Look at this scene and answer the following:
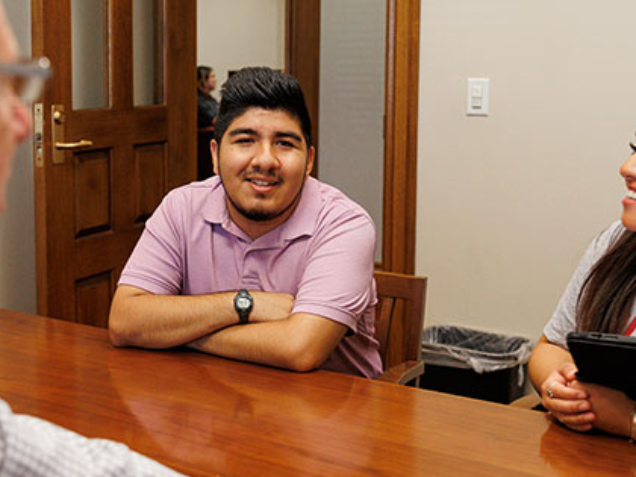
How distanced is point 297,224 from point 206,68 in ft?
14.4

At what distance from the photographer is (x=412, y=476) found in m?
1.27

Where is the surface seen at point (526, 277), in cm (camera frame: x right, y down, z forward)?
(74, 14, 337)

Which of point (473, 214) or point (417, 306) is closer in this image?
point (417, 306)

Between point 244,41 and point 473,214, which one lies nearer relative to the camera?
point 473,214

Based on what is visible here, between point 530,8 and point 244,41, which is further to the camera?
point 244,41

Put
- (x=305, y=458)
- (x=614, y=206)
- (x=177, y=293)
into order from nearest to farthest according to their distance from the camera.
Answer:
1. (x=305, y=458)
2. (x=177, y=293)
3. (x=614, y=206)

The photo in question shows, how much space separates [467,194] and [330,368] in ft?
5.16

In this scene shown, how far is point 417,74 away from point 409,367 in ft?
5.31

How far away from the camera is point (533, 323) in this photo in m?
3.39

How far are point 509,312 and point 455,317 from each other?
8.3 inches

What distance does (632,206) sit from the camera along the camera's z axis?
1.69 meters

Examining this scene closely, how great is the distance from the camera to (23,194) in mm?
3434

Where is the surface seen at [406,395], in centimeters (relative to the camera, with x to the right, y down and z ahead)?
(15, 26, 158)

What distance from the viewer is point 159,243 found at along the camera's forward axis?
83.0 inches

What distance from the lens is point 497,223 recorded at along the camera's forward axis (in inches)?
133

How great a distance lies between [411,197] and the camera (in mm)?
3499

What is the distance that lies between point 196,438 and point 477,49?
2.29 m

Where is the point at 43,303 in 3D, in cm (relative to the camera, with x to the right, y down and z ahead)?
(-97, 23, 323)

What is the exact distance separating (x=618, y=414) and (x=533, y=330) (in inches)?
79.2

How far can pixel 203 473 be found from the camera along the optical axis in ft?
4.15

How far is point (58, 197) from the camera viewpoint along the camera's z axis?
126 inches

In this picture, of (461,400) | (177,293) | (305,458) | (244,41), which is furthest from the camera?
(244,41)
